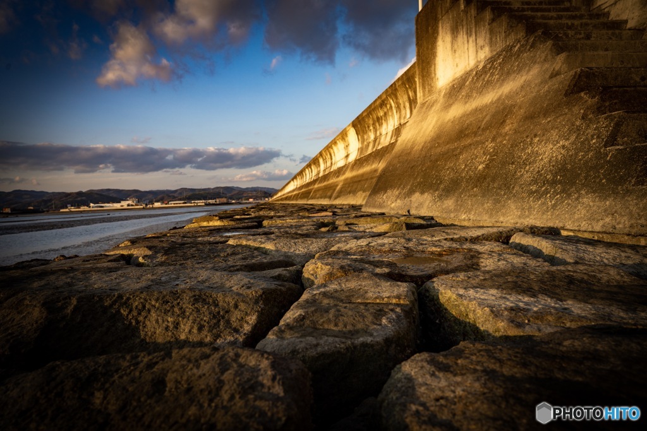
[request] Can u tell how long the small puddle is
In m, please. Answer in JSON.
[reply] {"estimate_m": 0.29}
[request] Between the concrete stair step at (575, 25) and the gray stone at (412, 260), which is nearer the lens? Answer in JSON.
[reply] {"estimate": "gray stone"}
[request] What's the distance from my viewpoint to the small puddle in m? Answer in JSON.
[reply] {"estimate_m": 1.88}
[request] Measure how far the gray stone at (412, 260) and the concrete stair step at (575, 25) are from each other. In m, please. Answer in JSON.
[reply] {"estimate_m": 3.04}
